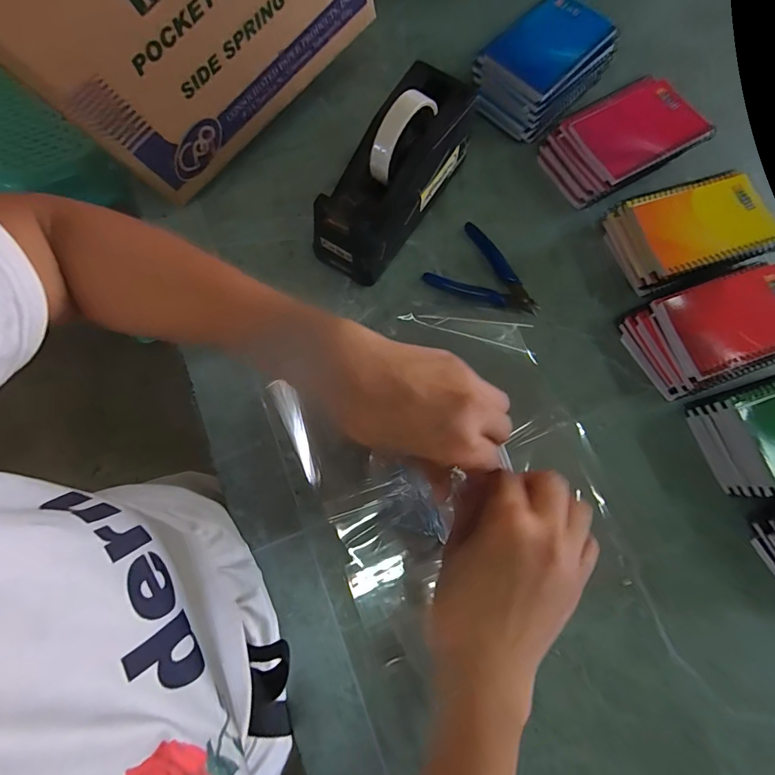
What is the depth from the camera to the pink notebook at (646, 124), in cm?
47.6
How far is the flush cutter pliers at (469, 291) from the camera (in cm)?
47.1
